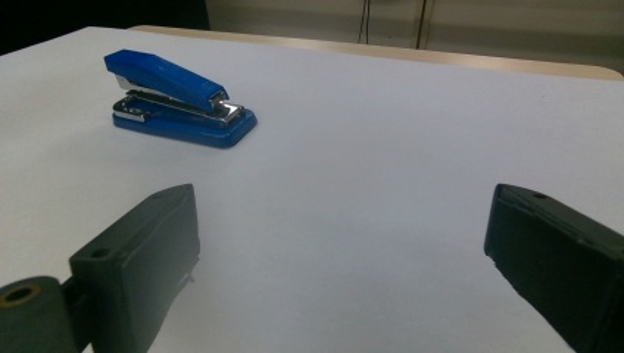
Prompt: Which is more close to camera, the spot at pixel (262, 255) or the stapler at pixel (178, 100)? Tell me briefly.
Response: The spot at pixel (262, 255), by the look of it.

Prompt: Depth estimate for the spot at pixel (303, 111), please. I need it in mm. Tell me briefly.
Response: The depth is 295 mm.

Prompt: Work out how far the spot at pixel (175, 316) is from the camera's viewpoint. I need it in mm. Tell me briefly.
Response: Somewhere near 153 mm.

